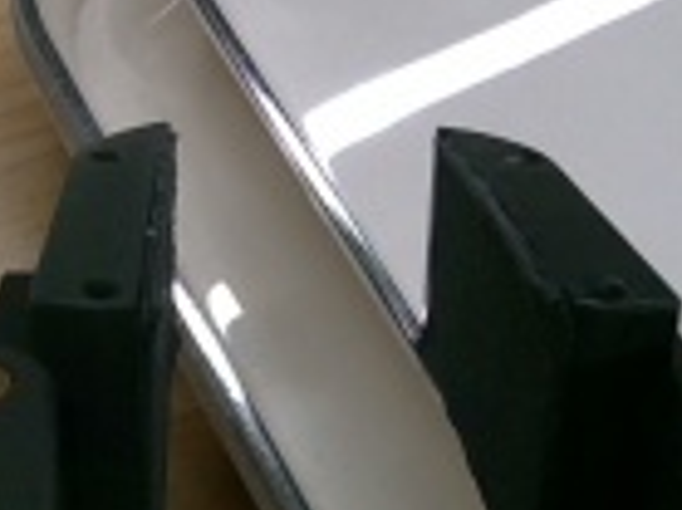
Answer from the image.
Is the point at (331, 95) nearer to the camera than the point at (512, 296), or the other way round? the point at (512, 296)
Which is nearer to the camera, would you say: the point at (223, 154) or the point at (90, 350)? the point at (90, 350)
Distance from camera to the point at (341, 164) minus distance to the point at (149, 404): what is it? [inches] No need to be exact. around 3 inches
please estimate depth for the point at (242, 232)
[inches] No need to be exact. around 5 inches
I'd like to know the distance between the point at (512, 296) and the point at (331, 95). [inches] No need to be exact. around 3 inches
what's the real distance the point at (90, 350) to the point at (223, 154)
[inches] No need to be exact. around 3 inches
